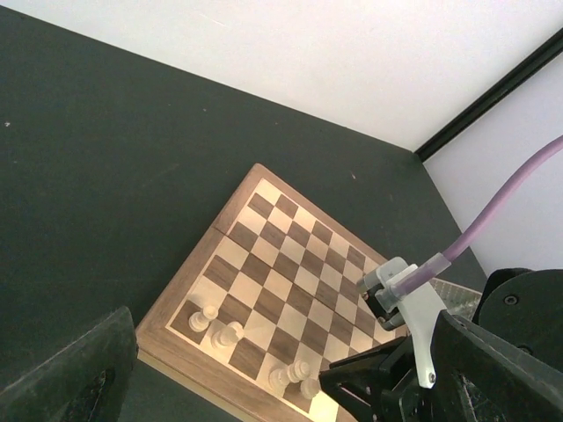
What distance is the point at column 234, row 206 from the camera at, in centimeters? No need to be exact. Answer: 40 cm.
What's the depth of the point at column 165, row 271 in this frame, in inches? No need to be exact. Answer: 13 in.
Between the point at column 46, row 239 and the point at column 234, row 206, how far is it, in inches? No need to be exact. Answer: 7 in.
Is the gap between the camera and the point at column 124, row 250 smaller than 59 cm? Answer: Yes.
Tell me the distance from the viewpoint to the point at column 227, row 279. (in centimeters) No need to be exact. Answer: 34 cm.
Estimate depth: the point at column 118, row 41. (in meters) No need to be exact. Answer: 0.52 m.
